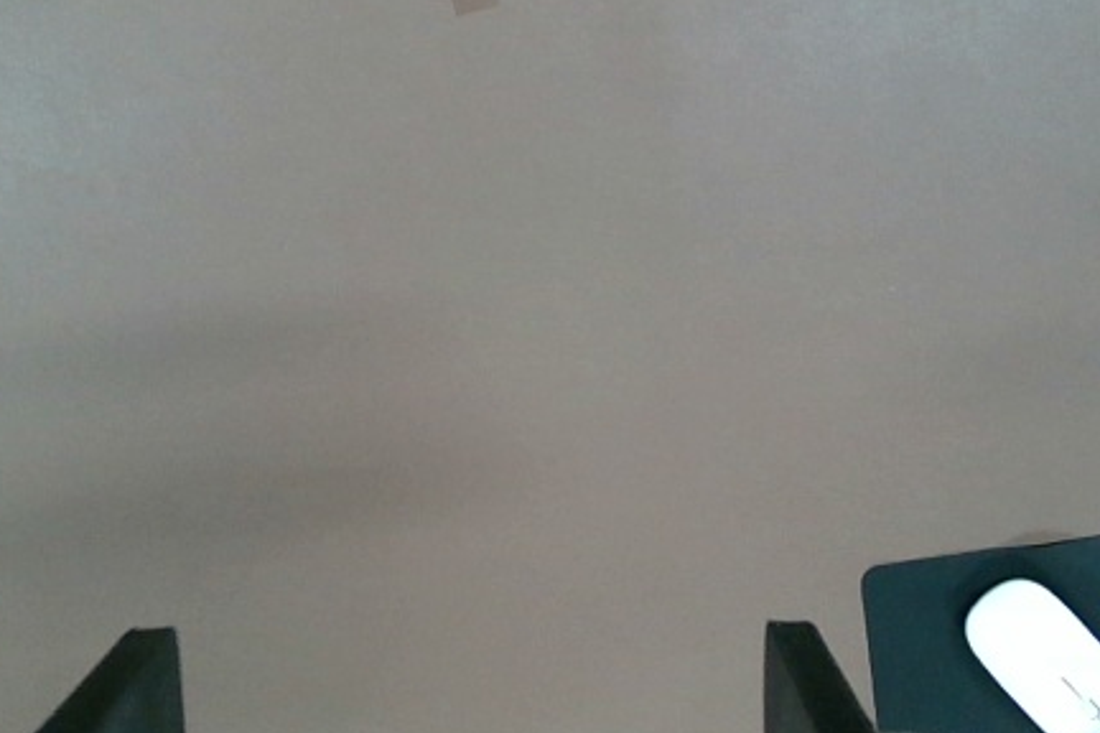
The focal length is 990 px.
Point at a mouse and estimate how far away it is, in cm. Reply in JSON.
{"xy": [1032, 642], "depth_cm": 55.3}
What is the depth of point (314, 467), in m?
0.56
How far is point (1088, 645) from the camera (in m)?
0.55
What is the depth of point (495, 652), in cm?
57.6
